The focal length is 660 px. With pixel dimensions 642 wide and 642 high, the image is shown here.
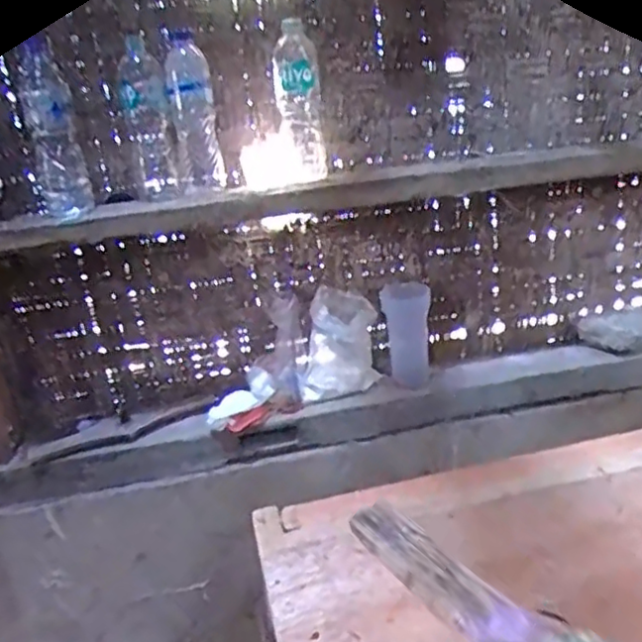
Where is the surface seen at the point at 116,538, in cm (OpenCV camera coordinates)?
(-33.0, 35.1, 106.3)

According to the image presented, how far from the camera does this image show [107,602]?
1.130 meters

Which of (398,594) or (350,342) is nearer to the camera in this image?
(398,594)

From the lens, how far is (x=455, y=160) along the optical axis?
1084 mm

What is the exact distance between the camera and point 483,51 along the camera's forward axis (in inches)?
40.76

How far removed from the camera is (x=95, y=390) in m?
1.144

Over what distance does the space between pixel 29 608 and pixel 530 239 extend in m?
1.060

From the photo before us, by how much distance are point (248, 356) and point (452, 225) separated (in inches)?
16.27

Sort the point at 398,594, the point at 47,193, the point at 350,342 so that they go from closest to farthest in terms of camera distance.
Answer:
the point at 398,594 → the point at 47,193 → the point at 350,342

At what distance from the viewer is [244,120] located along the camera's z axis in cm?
102.2

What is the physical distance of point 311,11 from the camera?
0.965 metres

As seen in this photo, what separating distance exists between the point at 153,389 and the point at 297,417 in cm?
25.7

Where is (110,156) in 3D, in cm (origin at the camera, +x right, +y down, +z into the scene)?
(-32.0, -25.1, 100.1)

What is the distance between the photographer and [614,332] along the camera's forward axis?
1.160m

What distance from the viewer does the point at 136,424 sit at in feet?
3.497

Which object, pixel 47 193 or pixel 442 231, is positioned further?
pixel 442 231

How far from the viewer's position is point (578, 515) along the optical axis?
0.670m

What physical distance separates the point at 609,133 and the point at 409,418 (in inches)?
23.05

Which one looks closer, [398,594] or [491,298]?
[398,594]

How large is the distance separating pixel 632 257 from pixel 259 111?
0.709 m

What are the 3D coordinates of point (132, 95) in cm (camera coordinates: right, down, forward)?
(-26.5, -31.7, 92.6)

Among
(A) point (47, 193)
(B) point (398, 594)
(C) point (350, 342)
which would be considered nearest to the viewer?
(B) point (398, 594)

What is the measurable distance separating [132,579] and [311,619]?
62.0cm
